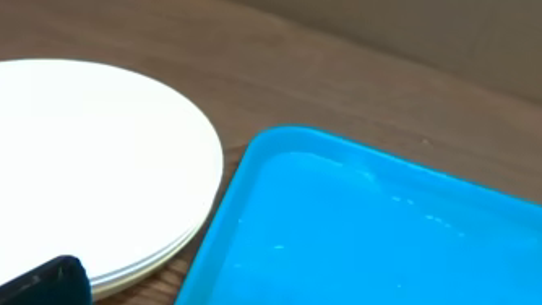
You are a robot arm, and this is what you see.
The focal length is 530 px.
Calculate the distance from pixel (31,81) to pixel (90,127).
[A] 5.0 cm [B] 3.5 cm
A
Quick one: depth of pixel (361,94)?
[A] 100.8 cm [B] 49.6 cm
B
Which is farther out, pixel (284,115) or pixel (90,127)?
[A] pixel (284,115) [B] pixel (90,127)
A
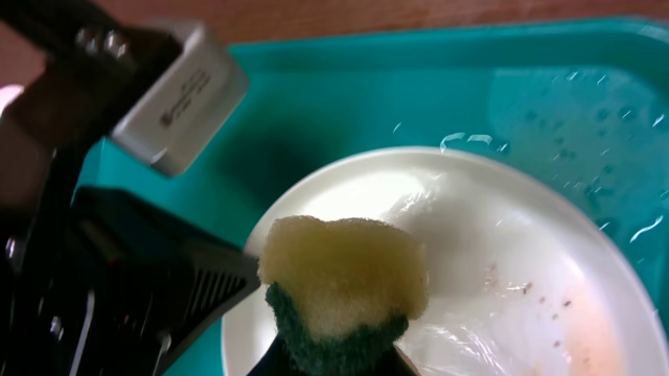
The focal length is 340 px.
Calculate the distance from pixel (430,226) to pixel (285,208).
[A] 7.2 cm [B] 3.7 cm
A
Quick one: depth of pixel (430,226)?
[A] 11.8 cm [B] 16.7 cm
B
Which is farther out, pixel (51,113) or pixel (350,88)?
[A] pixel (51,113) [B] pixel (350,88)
B
